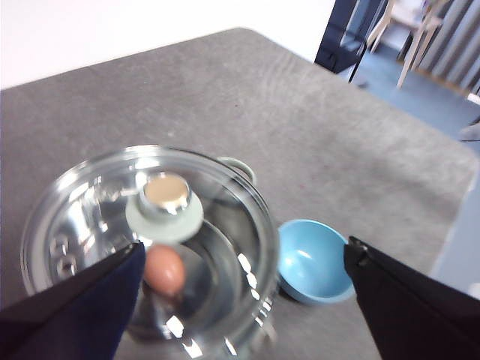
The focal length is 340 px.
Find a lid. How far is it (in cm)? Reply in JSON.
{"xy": [154, 195], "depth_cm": 30.1}
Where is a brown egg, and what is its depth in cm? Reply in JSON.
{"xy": [163, 275], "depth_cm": 36.9}
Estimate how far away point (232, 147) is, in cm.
66.1
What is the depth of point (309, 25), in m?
1.439
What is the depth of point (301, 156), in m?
0.682
